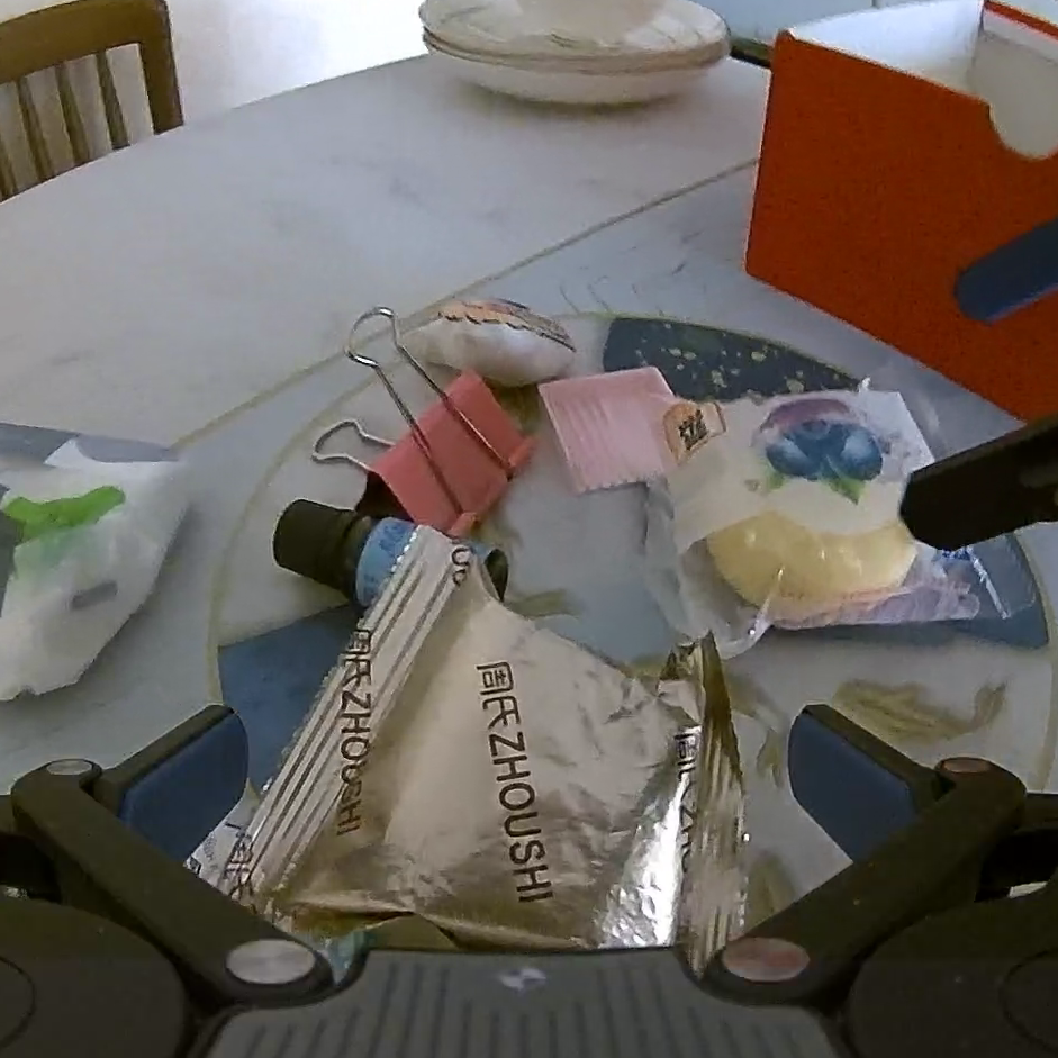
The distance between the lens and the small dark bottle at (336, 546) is 21 cm.
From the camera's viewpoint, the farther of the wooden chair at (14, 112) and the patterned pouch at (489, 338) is the wooden chair.
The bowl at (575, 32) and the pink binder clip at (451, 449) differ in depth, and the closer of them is the pink binder clip.
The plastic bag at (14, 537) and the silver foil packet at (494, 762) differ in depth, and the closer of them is the silver foil packet.
